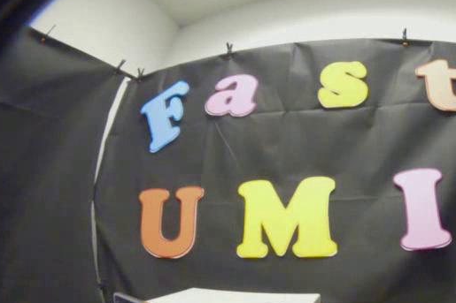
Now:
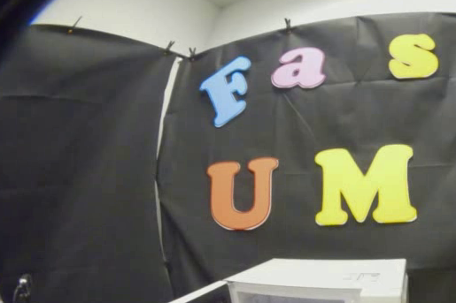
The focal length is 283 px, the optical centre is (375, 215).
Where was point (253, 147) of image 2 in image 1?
[182, 175]
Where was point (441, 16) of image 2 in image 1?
[378, 42]
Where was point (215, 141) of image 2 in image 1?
[149, 167]
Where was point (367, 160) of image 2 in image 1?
[288, 192]
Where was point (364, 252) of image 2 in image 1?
[283, 286]
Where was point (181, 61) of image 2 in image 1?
[129, 81]
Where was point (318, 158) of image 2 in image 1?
[241, 189]
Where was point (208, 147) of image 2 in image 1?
[142, 172]
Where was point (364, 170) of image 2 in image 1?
[285, 203]
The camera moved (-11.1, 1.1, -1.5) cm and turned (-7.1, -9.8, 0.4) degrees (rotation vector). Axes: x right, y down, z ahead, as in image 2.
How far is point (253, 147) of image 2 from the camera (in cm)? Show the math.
Same point in image 1: (182, 175)
Lens distortion: too large to triangulate
Estimated depth ≈ 100.2 cm
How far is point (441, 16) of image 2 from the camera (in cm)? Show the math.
Same point in image 1: (378, 42)
Lens distortion: too large to triangulate
Estimated depth ≈ 91.5 cm
